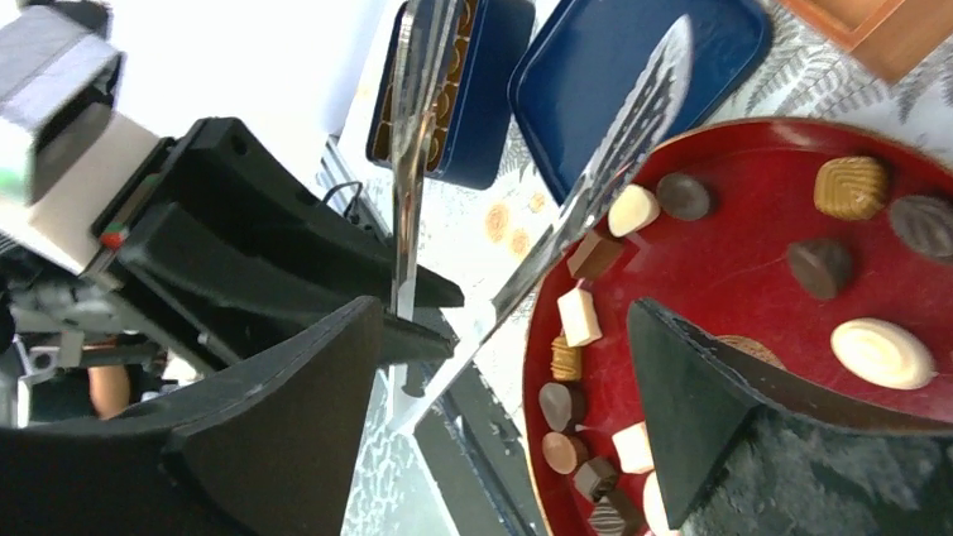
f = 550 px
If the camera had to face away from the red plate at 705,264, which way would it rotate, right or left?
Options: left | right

left

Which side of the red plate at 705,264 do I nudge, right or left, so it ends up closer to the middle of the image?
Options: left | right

right

